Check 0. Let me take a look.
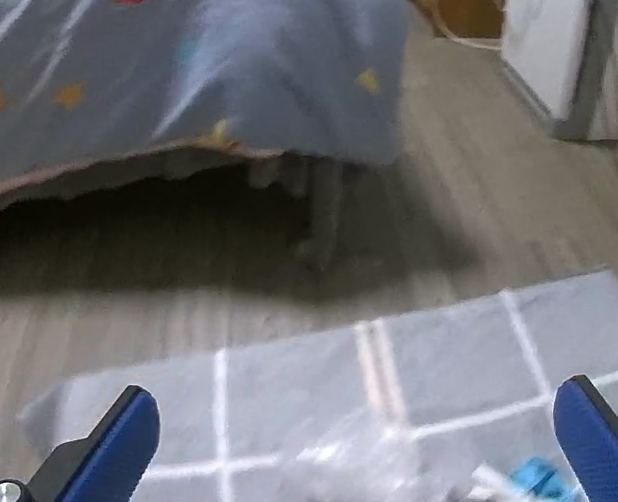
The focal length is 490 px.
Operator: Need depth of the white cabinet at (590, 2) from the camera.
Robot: 76.1 cm.
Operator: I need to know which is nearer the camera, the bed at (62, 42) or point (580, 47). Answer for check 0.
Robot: The bed at (62, 42).
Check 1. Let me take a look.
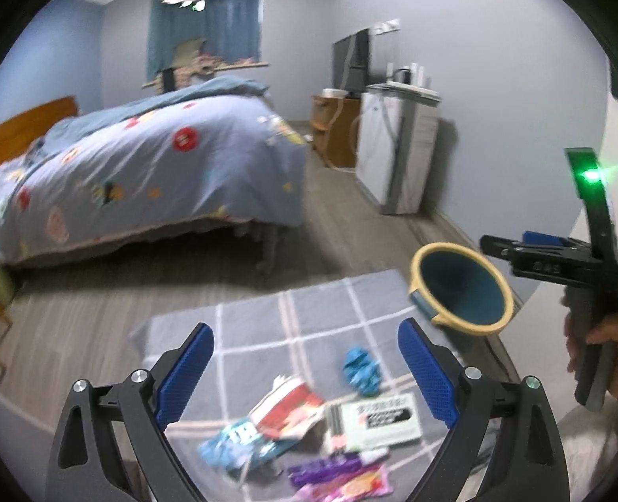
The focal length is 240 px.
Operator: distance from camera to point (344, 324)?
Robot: 39.9 cm.
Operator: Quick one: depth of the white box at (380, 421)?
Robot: 24.9 cm.
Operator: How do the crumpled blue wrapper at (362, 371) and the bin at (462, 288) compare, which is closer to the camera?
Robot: The crumpled blue wrapper.
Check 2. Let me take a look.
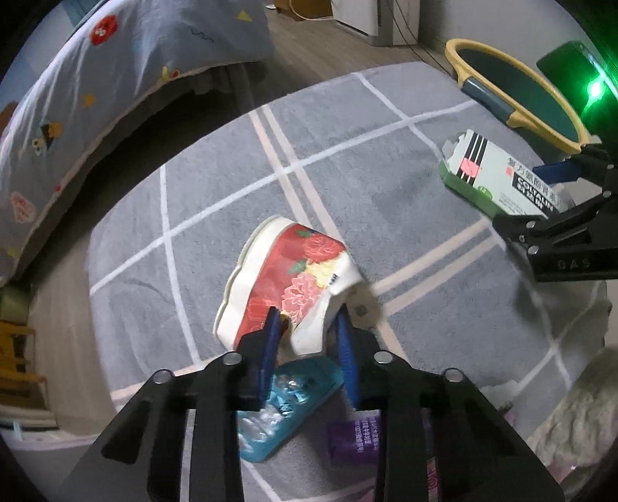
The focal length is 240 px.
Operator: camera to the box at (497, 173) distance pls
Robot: 13.2 cm.
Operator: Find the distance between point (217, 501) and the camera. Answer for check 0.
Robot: 30.3 cm.
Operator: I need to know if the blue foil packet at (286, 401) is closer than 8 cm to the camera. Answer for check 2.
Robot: No.
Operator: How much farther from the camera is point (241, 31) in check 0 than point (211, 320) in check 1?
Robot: 15.8 cm.
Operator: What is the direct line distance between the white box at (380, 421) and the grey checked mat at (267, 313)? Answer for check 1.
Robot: 25.7 cm.
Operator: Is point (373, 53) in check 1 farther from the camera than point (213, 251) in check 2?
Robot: Yes.
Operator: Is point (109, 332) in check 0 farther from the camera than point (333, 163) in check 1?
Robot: No.
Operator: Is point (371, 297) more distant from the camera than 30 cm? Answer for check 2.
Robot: No.
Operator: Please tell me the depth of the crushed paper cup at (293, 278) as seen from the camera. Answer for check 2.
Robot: 12.4 cm.
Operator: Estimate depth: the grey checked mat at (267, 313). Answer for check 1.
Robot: 41.1 cm.
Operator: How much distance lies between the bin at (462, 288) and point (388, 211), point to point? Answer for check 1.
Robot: 65.2 cm.
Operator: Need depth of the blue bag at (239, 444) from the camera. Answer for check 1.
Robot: 22.6 cm.
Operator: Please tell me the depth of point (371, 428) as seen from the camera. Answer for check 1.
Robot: 24.2 cm.
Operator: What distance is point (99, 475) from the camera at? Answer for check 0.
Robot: 8.1 cm.
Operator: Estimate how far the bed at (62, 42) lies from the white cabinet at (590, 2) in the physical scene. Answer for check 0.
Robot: 92.7 cm.
